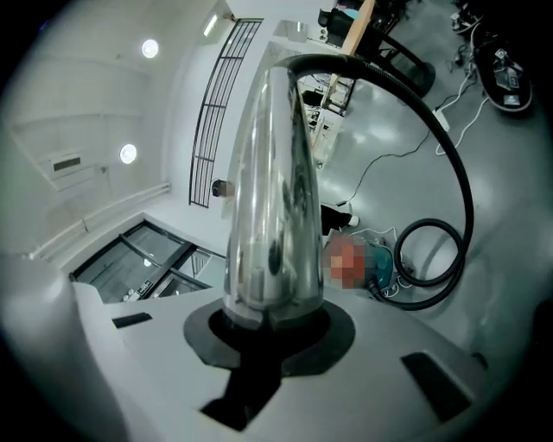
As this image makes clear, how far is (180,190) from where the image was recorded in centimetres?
395.9

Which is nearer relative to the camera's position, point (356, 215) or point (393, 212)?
point (393, 212)

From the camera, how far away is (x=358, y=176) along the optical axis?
146.3 cm

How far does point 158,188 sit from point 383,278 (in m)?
5.591

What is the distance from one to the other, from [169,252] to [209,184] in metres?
2.265

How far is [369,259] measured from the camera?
577 mm

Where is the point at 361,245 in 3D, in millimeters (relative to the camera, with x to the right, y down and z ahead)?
(497, 169, 643)

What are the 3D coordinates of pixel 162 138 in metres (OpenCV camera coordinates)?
(-3.634, -2.550, 3.167)

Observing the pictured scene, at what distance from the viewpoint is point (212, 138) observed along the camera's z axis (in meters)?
3.148

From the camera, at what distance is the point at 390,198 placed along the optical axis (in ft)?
2.826

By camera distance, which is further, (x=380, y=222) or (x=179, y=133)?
(x=179, y=133)

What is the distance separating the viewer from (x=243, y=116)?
2.795m

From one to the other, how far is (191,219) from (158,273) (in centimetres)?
182.5

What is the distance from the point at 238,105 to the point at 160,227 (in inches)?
155.56

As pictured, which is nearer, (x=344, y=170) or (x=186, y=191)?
(x=344, y=170)

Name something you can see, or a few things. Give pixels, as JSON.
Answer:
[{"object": "wand", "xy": [271, 198]}, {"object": "hose", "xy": [464, 179]}]

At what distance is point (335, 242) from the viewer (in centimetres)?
76.9

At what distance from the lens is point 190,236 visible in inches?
120.14
